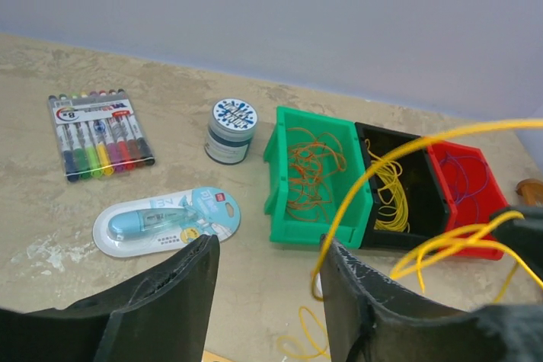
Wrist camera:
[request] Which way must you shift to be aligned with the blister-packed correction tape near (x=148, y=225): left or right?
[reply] left
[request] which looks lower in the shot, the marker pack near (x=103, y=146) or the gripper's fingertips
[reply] the gripper's fingertips
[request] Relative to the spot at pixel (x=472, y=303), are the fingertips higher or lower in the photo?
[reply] higher
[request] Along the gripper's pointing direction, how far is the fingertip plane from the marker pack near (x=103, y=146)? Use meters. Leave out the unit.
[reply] 0.233
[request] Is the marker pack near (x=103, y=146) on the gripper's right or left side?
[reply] left
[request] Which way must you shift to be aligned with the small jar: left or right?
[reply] left
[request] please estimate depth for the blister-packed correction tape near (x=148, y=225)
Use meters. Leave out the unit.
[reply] 0.367
